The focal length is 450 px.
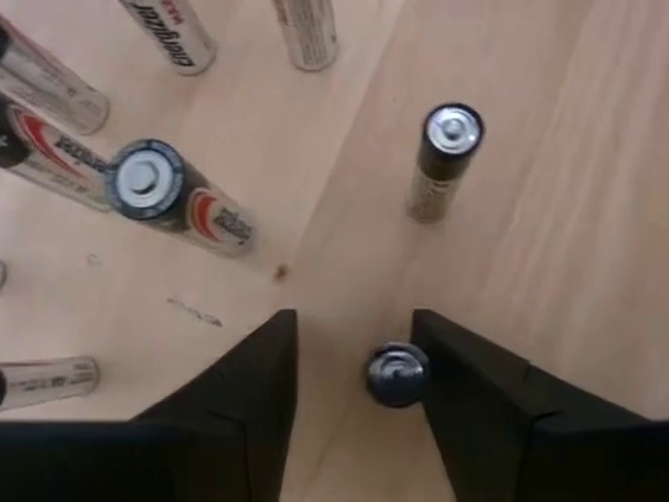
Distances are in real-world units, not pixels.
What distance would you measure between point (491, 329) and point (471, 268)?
0.053 feet

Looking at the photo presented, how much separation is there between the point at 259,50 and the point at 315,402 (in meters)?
0.102

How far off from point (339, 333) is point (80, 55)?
12.0 centimetres

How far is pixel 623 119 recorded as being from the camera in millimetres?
122

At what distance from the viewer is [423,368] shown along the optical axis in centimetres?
8.1

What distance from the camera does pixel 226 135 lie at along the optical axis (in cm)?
13.1

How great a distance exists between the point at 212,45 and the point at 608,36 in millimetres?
112

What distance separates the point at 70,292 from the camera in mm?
126

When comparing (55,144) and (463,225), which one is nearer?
(55,144)

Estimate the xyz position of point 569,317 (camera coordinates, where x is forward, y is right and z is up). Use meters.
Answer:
(0.114, 0.058, -0.017)

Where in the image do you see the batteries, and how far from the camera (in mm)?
(177, 198), 74 mm

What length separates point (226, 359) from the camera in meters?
0.077

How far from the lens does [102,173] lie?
0.117 metres

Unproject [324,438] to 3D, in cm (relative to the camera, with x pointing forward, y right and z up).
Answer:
(11.3, -0.3, -4.7)

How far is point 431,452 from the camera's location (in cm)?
11.0

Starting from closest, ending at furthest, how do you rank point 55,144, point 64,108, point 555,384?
point 555,384, point 55,144, point 64,108

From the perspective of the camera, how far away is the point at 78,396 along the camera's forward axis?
0.116m

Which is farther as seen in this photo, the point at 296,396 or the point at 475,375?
the point at 296,396
